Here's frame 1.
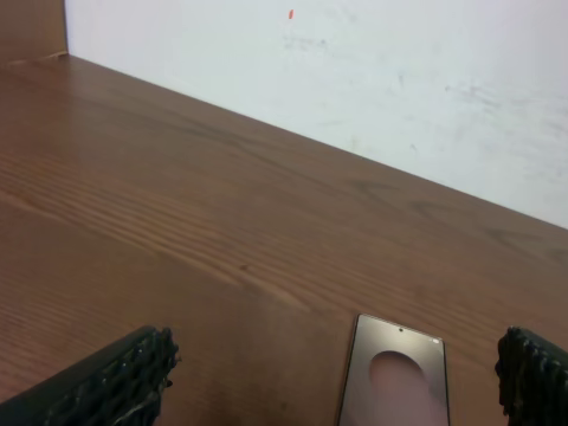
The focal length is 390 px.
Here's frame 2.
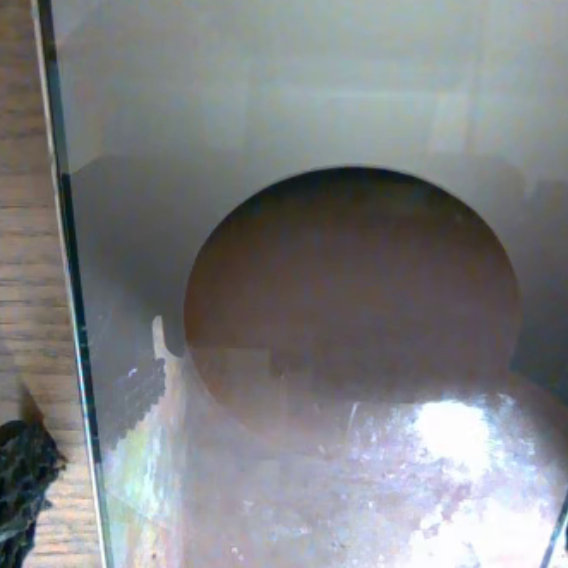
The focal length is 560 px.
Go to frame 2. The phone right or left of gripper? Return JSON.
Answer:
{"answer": "right"}
